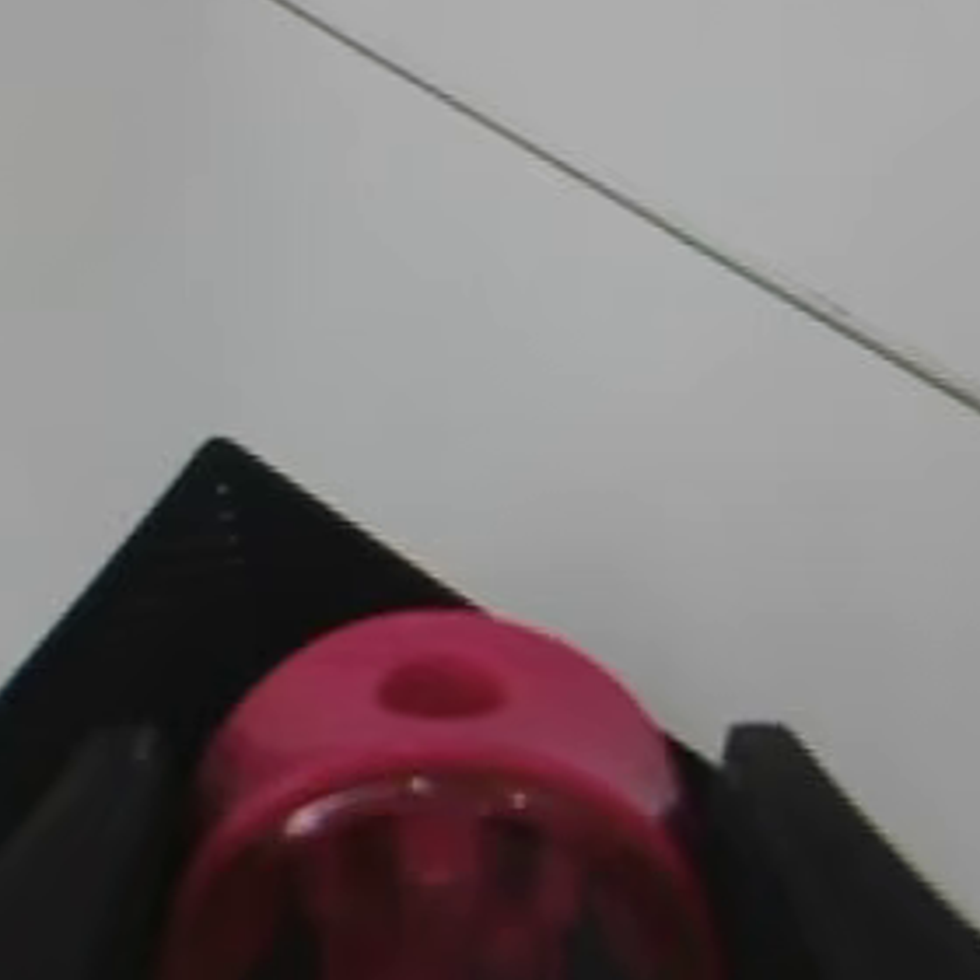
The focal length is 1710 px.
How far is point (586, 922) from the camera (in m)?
0.100
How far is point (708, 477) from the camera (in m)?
0.258
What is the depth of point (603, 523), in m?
0.254
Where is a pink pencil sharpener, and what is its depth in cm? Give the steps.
Position in the image: (442, 918)
Opposite edges: (169, 924), (712, 924)
Size in the image = 712 - 169 = 543 px
Physical size ≈ 3.2 cm
Distance from the camera = focal length × physical size / size in the image = 1710 × 3.2 / 543 = 10.1 cm
